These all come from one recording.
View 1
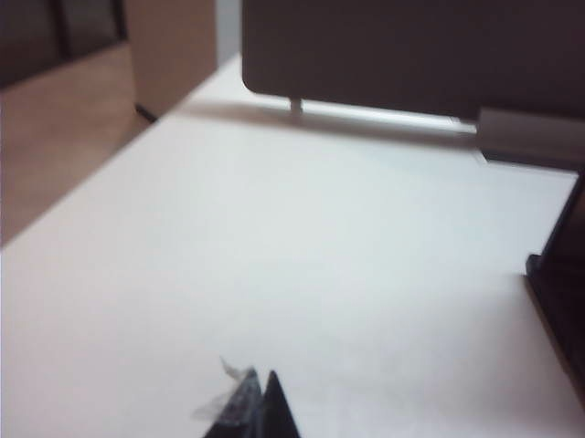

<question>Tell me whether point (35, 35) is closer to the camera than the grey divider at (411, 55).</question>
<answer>No.</answer>
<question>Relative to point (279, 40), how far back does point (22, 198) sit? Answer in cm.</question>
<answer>127.9 centimetres.</answer>
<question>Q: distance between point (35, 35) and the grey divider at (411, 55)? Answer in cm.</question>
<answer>411.7 centimetres.</answer>
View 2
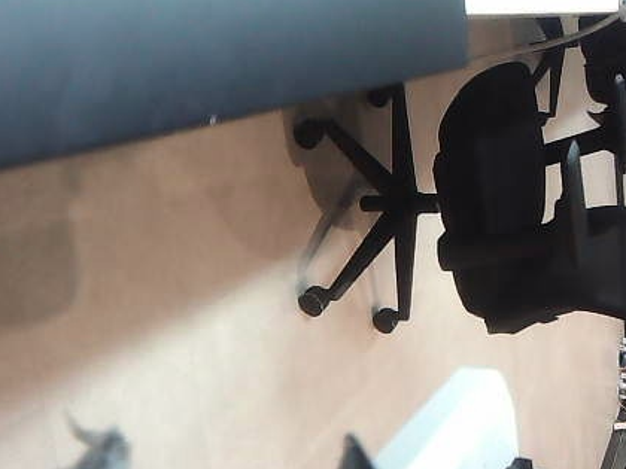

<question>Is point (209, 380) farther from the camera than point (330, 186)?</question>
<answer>No.</answer>
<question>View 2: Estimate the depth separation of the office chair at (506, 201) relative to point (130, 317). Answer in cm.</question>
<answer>26.8 centimetres.</answer>
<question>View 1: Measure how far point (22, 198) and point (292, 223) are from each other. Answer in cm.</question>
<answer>200.6 centimetres.</answer>
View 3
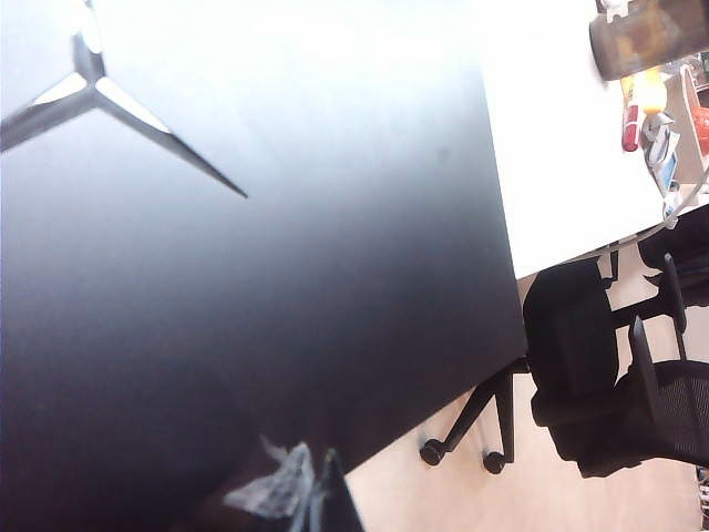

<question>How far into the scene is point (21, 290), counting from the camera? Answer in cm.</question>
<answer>8.5 centimetres.</answer>
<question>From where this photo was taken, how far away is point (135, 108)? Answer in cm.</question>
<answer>10.6 centimetres.</answer>
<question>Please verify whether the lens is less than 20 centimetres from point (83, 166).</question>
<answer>Yes.</answer>
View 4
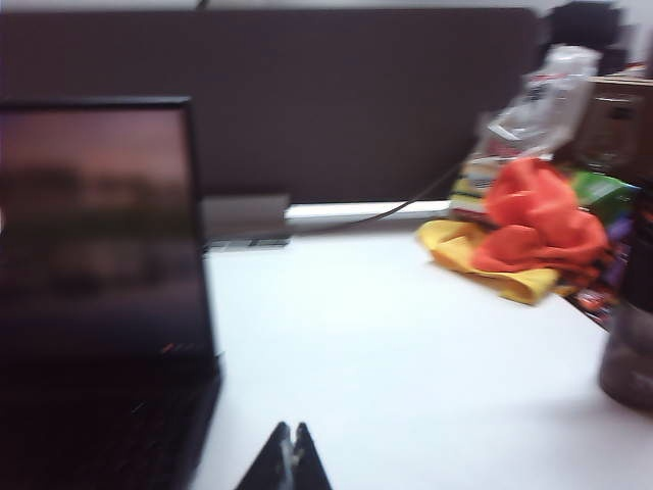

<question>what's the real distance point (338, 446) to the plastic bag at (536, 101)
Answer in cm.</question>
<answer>59.3 centimetres.</answer>
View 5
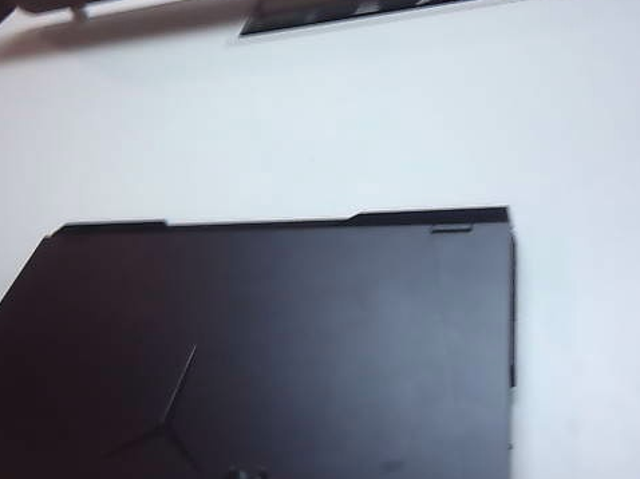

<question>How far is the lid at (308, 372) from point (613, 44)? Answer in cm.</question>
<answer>37.8 centimetres.</answer>
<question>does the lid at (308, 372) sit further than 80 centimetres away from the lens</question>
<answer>No.</answer>
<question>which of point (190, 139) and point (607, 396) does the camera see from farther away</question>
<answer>Point (190, 139).</answer>
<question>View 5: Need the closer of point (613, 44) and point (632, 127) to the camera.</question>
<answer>Point (632, 127).</answer>
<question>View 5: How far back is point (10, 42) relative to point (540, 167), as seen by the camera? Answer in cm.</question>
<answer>49.7 centimetres.</answer>
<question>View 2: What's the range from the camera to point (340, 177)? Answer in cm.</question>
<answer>173.6 centimetres.</answer>
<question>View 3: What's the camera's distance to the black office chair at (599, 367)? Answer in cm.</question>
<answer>131.7 centimetres.</answer>
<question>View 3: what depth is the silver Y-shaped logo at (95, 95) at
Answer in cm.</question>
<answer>10.0 centimetres.</answer>
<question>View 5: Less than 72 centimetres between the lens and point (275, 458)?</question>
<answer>Yes.</answer>
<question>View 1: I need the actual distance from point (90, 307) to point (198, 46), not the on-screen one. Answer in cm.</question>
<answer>202.1 centimetres.</answer>
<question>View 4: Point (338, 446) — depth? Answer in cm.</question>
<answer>37.8 centimetres.</answer>
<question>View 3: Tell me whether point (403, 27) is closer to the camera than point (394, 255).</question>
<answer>No.</answer>
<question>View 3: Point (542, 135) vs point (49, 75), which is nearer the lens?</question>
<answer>Point (49, 75).</answer>
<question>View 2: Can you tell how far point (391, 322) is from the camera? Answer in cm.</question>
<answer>182.9 centimetres.</answer>
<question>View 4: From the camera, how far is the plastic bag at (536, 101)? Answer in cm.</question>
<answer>71.2 centimetres.</answer>
